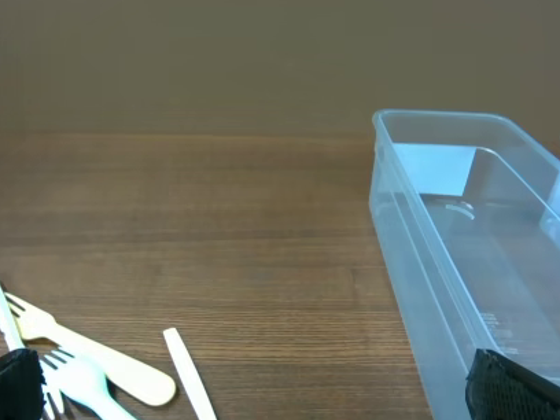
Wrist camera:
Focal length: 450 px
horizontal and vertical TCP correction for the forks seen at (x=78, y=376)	left 10.7 cm, then down 13.4 cm
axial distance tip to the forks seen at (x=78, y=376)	12.6 cm
